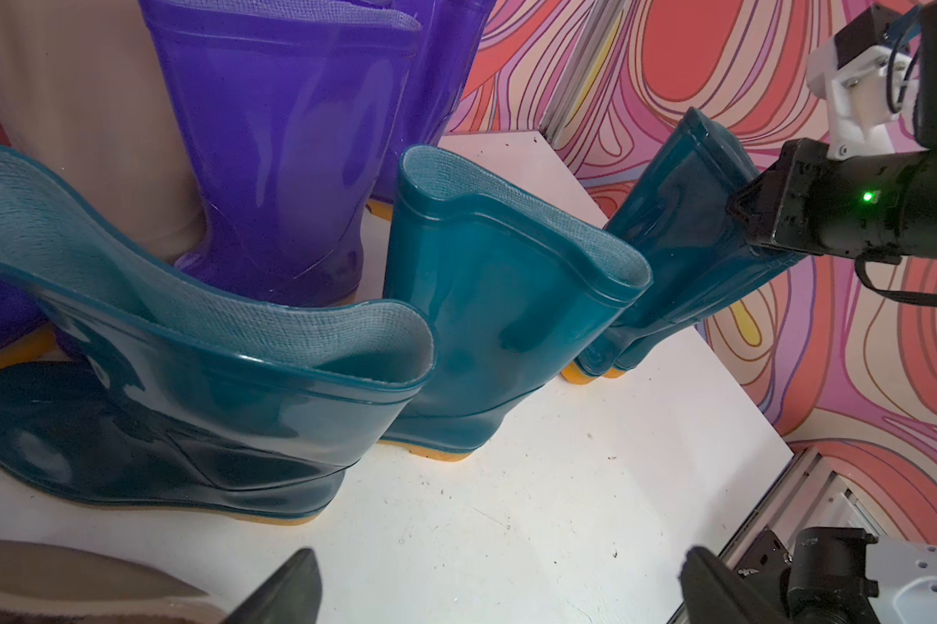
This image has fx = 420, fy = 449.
Question: To make the centring error on the end teal boot @ (222, 401) worse, should the camera be rotated left or right?
Answer: Right.

Question: Is the end teal boot @ (222, 401) inside a full-height crop that spans from the image's right edge to the gripper?
Answer: No.

